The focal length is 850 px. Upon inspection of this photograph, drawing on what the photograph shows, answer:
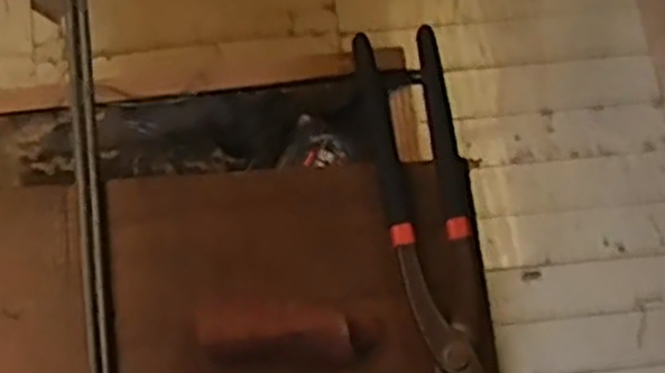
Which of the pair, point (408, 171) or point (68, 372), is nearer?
point (68, 372)

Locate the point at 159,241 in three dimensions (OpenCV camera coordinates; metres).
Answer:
(-0.095, 0.030, 0.456)

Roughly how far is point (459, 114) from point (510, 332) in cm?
43.5

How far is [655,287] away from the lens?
1637 mm

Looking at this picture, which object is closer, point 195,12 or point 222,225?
point 222,225

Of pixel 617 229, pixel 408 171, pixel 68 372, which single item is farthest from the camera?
pixel 617 229

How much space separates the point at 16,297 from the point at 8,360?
0.036 meters

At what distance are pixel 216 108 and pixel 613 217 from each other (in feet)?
3.969

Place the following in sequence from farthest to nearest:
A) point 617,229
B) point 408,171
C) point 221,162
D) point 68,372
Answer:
point 617,229
point 221,162
point 408,171
point 68,372

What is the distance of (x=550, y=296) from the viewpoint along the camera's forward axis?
5.270ft

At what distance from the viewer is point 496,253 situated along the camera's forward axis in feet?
5.324

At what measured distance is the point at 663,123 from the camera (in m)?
1.744

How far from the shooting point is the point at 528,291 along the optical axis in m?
1.602

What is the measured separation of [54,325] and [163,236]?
7.8cm

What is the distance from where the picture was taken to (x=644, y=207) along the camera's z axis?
1.705m

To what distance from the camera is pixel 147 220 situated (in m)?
0.460

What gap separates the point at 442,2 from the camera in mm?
1782

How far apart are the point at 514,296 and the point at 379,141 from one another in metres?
1.165

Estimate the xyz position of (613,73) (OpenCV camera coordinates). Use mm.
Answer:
(555, -219, 1799)

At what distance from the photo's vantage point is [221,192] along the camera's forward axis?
1.558 ft

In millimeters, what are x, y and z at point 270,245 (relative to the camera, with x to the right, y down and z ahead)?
(-34, 33, 460)

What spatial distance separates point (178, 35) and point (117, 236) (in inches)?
55.05

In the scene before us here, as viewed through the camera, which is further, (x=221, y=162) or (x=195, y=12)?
(x=195, y=12)
